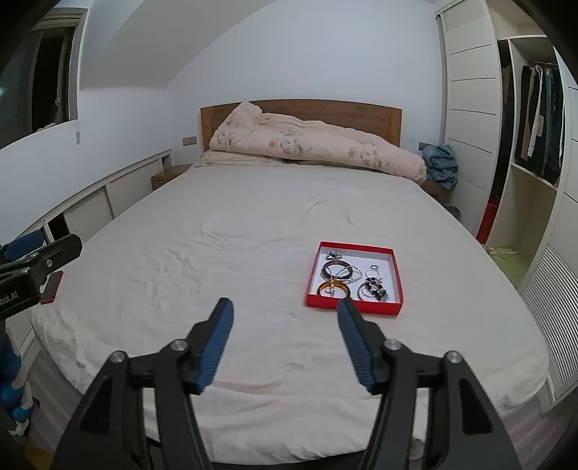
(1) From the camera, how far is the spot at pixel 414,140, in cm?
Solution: It's roughly 164.1 cm from the lens.
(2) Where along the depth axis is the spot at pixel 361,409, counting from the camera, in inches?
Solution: Roughly 10.0 in.
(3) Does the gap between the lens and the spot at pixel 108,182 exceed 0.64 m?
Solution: yes
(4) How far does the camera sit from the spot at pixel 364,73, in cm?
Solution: Looks like 140.4 cm.
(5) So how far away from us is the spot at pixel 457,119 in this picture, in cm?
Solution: 123.8 cm from the camera.
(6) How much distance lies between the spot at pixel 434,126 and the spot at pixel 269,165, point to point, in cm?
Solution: roughly 160.6 cm
